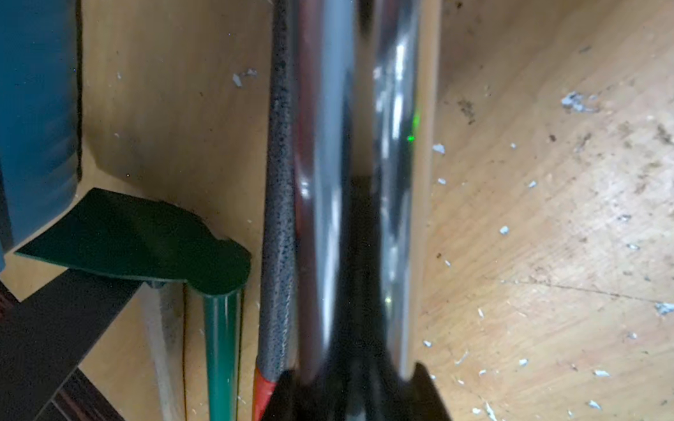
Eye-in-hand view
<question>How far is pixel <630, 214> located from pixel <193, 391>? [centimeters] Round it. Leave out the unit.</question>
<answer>42</answer>
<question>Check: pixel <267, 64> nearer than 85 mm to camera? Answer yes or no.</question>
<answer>No.</answer>
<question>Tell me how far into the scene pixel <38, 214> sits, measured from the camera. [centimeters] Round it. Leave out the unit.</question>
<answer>29</answer>
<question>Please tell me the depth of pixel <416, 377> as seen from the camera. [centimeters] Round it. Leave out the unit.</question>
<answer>8</answer>
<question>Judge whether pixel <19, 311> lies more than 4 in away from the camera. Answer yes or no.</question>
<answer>Yes.</answer>
